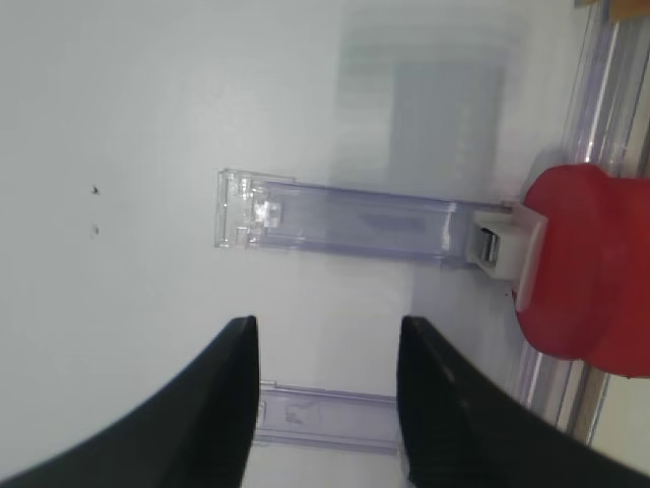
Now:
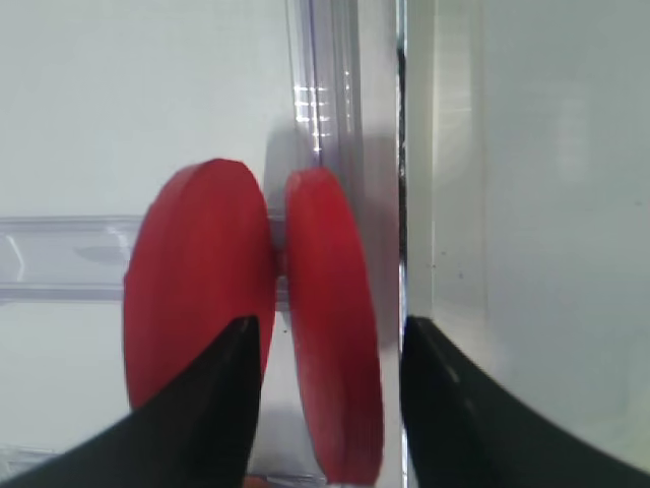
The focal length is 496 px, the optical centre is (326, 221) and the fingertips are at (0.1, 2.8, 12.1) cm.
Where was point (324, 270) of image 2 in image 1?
out of view
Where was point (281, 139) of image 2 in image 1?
[548, 154]
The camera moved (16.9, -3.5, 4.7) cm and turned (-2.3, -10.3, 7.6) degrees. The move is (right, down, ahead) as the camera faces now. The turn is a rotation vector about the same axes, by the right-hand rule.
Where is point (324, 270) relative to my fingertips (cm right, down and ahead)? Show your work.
In image 1: out of view, so can't triangulate
Depth ≈ 10.5 cm
Right of the camera = (x − centre x) × depth / focal length = (324 − 326) × 10.5 / 496 = 0.0 cm
Down from the camera = (y − centre y) × depth / focal length = (270 − 221) × 10.5 / 496 = 1.0 cm
From the fingertips = (right, down, depth) − fingertips = (0.0, 1.0, 10.5) − (0.1, 2.8, 12.1) = (-0.1, -1.8, -1.6) cm
Would closing now pinch that exact spot? no
